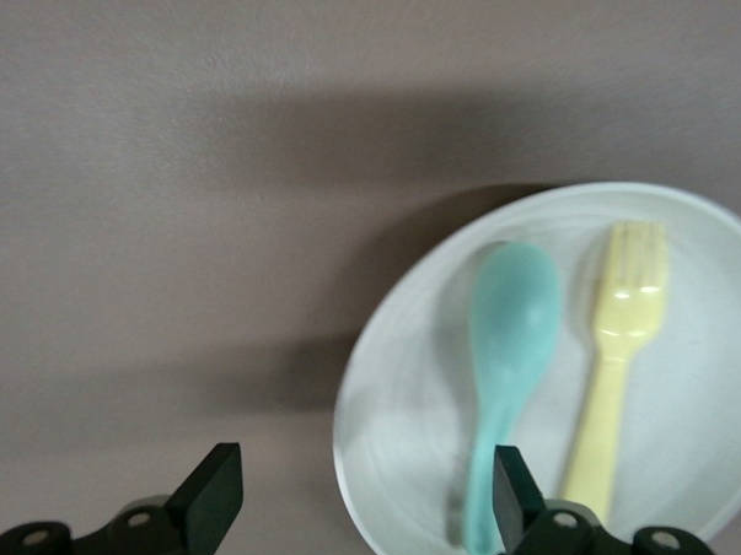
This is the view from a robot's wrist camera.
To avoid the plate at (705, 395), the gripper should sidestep left.
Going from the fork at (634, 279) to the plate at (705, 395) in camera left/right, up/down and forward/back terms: 5.3 centimeters right, 5.6 centimeters down and 3.5 centimeters forward.
